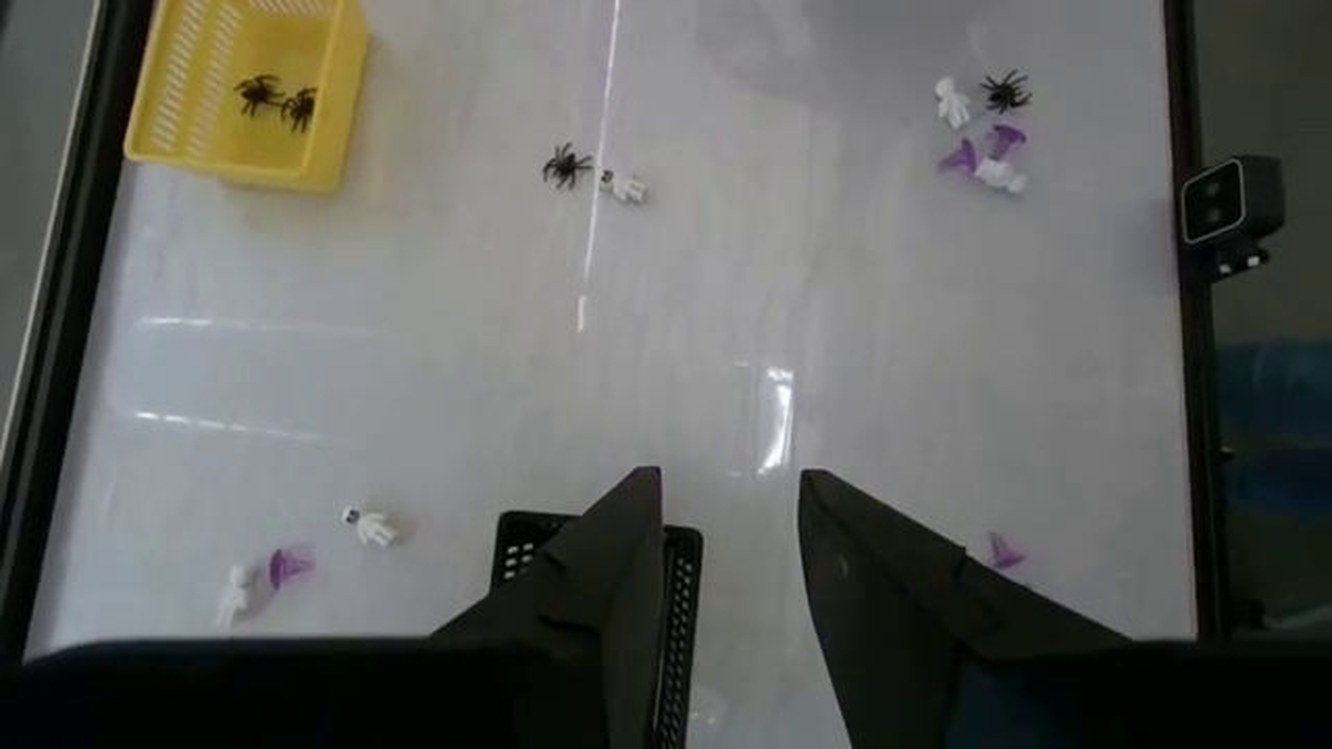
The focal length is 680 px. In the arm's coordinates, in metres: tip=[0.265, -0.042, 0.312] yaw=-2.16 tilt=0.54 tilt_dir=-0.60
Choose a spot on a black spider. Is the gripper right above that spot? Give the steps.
Black spider: pixel (567, 165)
Going straight down, the gripper lands at: (688, 510)
Gap right in the picture ≈ -0.080 m
Gap up in the picture ≈ 0.229 m
Picture right, in the arm's axes = (cos(yaw), sin(yaw)) = (cos(-2.16), sin(-2.16)) = (-0.556, -0.831)
Picture up, in the arm's axes = (-sin(yaw), cos(yaw)) = (0.831, -0.556)
Move = gap right · picture right + gap up · picture up = -0.080 · (-0.556, -0.831) + 0.229 · (0.831, -0.556) = (0.235, -0.061) m
New position = tip + move = (0.265, -0.042) + (0.235, -0.061) = (0.500, -0.103) m
Length of the move = √(0.235² + (-0.061)²) = 0.243 m
Lined up (within 0.02 m)? 0.243 ≥ 0.02, so no
